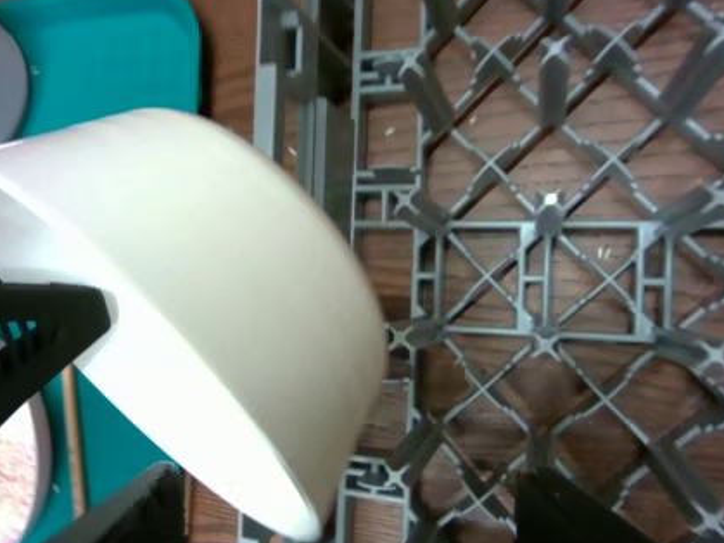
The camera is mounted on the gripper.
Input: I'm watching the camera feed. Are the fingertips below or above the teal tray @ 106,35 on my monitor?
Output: Below
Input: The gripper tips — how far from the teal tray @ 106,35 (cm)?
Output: 38 centimeters
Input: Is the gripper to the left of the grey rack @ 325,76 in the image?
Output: No
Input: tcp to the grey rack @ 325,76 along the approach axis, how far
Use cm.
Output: 23 centimeters
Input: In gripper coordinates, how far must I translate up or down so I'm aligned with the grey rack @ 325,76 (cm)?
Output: Up 5 centimeters
